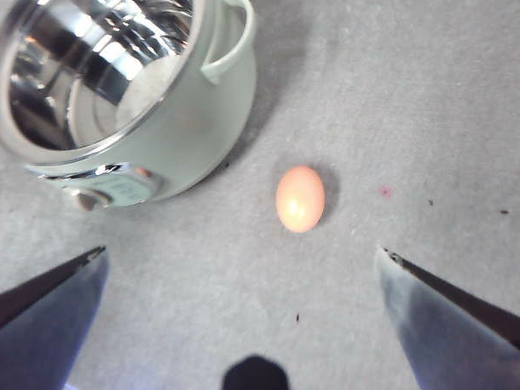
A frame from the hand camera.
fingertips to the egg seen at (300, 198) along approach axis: 7.3 in
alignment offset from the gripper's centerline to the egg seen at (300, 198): right by 1.7 in; down by 2.4 in
